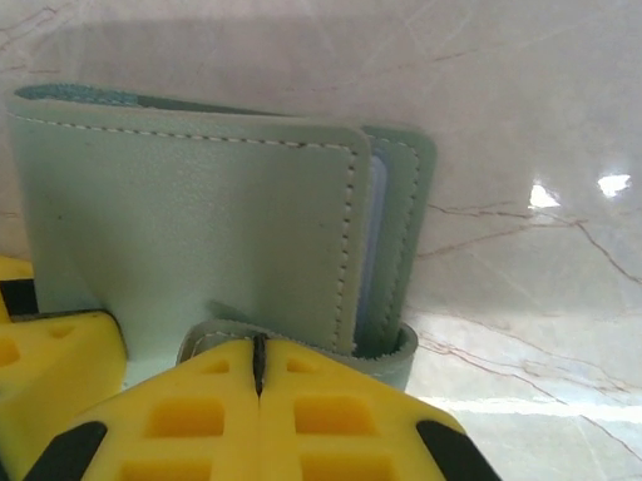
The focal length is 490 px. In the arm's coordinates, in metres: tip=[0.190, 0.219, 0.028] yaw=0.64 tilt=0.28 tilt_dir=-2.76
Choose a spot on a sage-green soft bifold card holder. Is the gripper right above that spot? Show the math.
Sage-green soft bifold card holder: at (208, 223)
Spot straight below the gripper: (283, 302)
Gap right in the picture ≈ -0.010 m
Gap up in the picture ≈ 0.027 m
Picture right, in the arm's axes = (cos(yaw), sin(yaw)) = (cos(0.64), sin(0.64)) = (0.802, 0.597)
Picture up, in the arm's axes = (-sin(yaw), cos(yaw)) = (-0.597, 0.802)
Move = gap right × picture right + gap up × picture up = -0.010 × (0.802, 0.597) + 0.027 × (-0.597, 0.802) = (-0.024, 0.016) m
Goal = tip + move = (0.190, 0.219) + (-0.024, 0.016) = (0.166, 0.235) m
Length of the move = √((-0.024)² + 0.016²) = 0.029 m
Lined up (within 0.02 m)? 0.029 ≥ 0.02, so no
